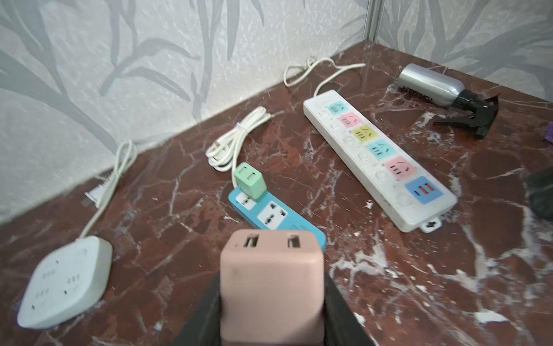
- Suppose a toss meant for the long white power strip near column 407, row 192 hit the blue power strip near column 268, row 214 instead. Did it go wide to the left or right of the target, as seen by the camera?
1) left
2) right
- 1
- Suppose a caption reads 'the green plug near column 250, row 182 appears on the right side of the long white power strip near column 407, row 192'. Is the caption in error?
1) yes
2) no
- 1
